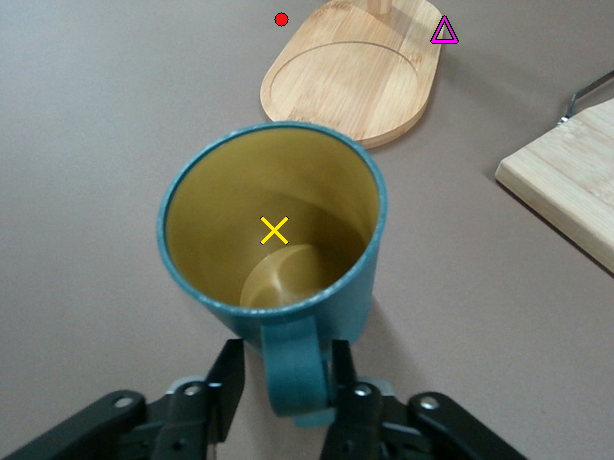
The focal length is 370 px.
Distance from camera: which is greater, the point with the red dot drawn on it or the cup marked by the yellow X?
the point with the red dot drawn on it
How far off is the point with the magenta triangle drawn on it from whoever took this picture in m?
approx. 0.35 metres
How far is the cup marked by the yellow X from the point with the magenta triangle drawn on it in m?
approx. 0.28 metres
